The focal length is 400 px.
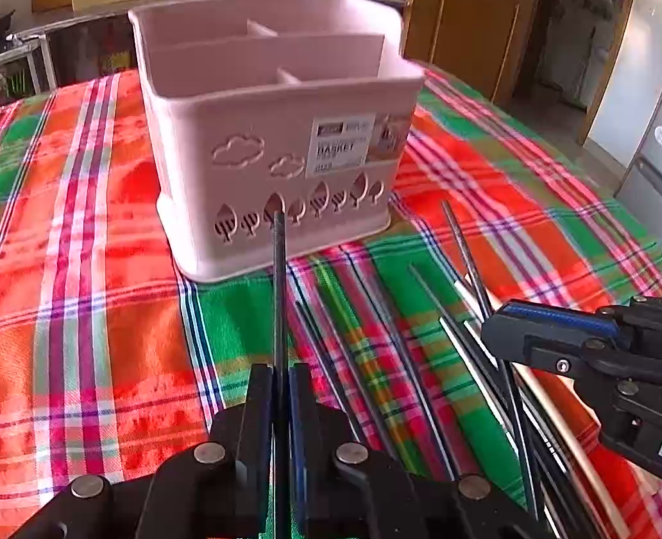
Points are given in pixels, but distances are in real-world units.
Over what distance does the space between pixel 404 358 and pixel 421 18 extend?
136.2 centimetres

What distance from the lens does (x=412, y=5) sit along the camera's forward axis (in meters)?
1.102

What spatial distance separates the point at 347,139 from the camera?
0.201m

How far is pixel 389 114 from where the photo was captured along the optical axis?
202mm

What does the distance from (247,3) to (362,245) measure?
6.81 inches

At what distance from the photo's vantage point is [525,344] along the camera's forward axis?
13.6cm

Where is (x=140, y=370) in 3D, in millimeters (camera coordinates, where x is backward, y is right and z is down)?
(-172, -92, 50)

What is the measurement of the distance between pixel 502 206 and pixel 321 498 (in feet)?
0.975

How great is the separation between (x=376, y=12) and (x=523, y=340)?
0.209 metres

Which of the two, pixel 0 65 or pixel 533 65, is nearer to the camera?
pixel 0 65

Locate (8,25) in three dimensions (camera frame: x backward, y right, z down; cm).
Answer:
(-77.8, -102.8, -82.8)

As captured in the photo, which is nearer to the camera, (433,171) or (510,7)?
(433,171)

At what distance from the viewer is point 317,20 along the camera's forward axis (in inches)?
9.00

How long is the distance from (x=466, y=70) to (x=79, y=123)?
1555 millimetres

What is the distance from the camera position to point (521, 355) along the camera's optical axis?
13.6 centimetres

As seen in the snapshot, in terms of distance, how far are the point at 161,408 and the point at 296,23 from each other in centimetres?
24.2

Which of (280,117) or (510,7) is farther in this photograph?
(510,7)

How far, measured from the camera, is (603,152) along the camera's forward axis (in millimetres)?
2259

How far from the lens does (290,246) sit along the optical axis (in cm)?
23.6

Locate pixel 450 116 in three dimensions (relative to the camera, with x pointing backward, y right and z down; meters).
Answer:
(-0.430, 0.146, -0.180)

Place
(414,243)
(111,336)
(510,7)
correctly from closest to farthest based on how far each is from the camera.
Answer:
(111,336)
(414,243)
(510,7)

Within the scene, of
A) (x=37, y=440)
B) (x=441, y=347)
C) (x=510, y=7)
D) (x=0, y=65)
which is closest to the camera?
(x=37, y=440)

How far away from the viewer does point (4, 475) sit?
11.6 cm
